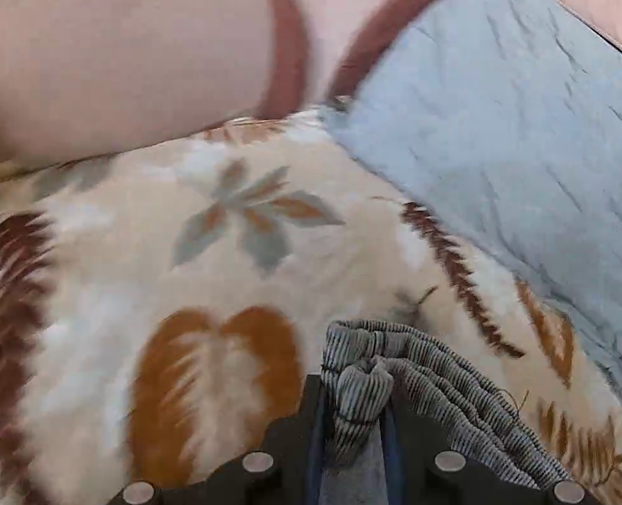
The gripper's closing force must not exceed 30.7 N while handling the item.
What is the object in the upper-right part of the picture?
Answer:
A light blue, wrinkled fabric item
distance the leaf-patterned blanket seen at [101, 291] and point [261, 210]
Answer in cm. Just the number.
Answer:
16.0
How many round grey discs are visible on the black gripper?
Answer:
Four round grey discs are visible on the gripper.
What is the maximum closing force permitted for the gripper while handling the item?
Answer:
The maximum permitted closing force is 30.7 N.
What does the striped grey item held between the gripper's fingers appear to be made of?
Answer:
It appears to be made of soft, ribbed fabric.
